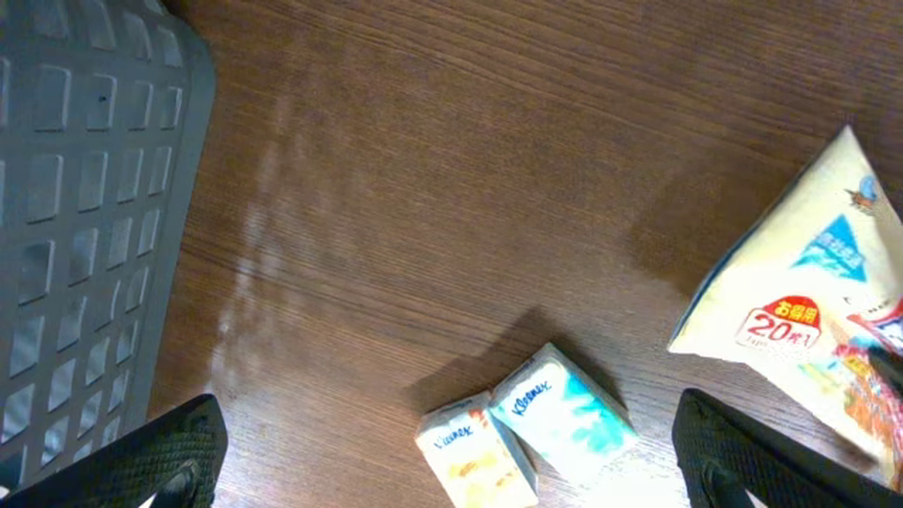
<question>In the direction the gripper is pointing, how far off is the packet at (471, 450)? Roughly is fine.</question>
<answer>about 0.13 metres</answer>
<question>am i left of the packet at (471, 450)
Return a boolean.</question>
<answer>true</answer>
